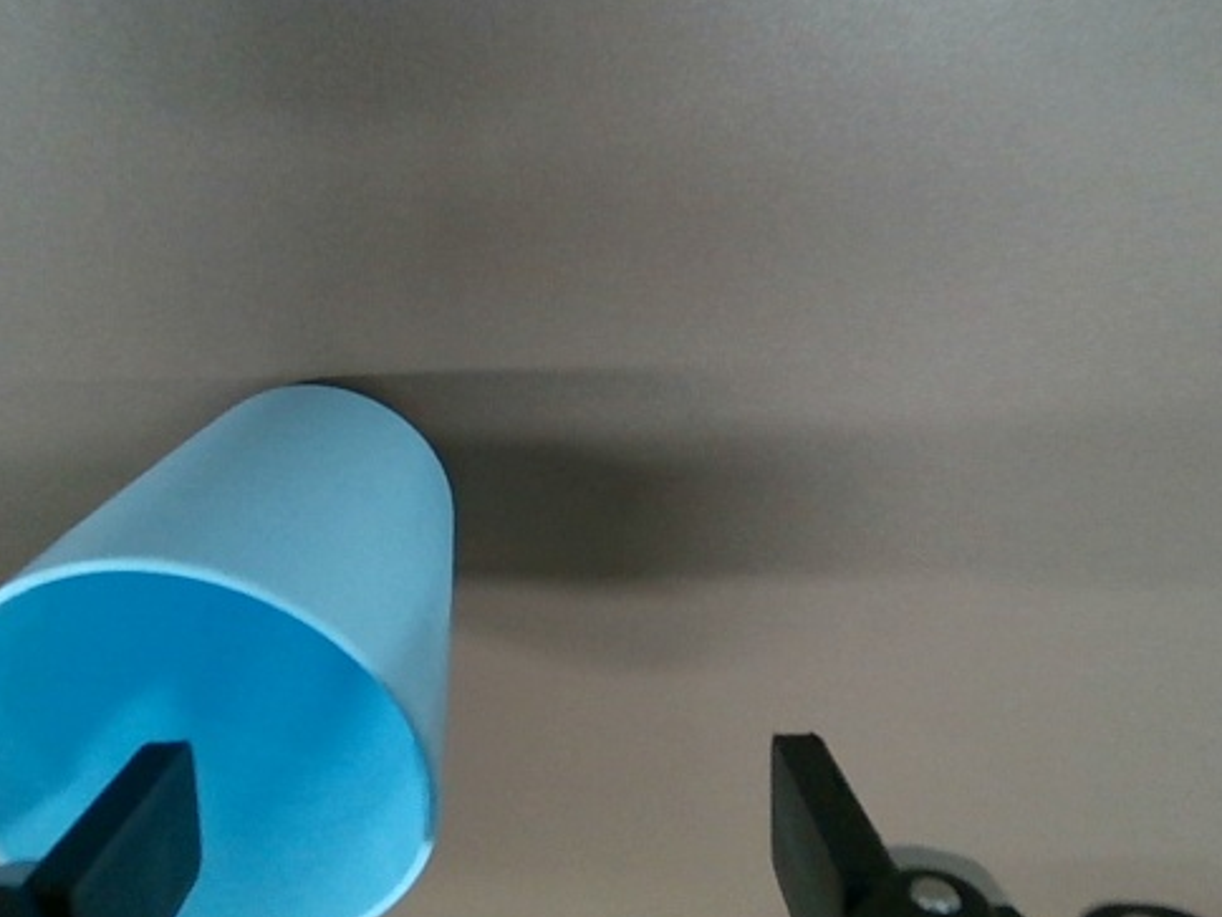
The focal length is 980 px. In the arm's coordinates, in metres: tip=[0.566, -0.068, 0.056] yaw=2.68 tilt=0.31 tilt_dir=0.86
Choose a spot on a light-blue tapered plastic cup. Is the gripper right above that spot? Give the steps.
Light-blue tapered plastic cup: at (324, 567)
Going straight down, the gripper lands at: (522, 542)
Gap right in the image ~ -0.023 m
Gap up in the image ~ 0.038 m (measured parallel to the ground, though from here the point appears below the landing spot)
Image right, in the arm's axes = (cos(yaw), sin(yaw)) = (cos(2.68), sin(2.68)) = (-0.895, 0.445)
Image up, in the arm's axes = (-sin(yaw), cos(yaw)) = (-0.445, -0.895)
Move = gap right * image right + gap up * image up = -0.023 * (-0.895, 0.445) + 0.038 * (-0.445, -0.895) = (0.004, -0.044) m
New position = tip + move = (0.566, -0.068) + (0.004, -0.044) = (0.570, -0.112) m
Distance to move = sqrt(0.004**2 + (-0.044)**2) = 0.044 m
Lined up (within 0.02 m)? 0.044 >= 0.02, so no
